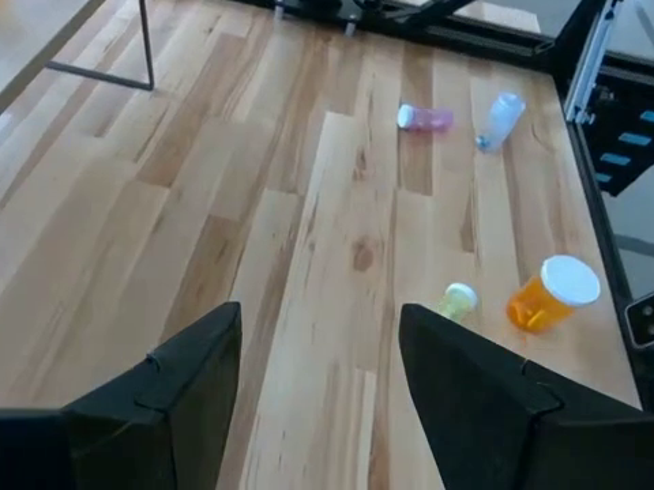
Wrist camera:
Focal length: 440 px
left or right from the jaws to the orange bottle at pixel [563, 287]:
right
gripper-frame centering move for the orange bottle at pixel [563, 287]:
right by 8.0 in and down by 3.6 in
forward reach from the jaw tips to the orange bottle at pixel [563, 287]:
8.5 in
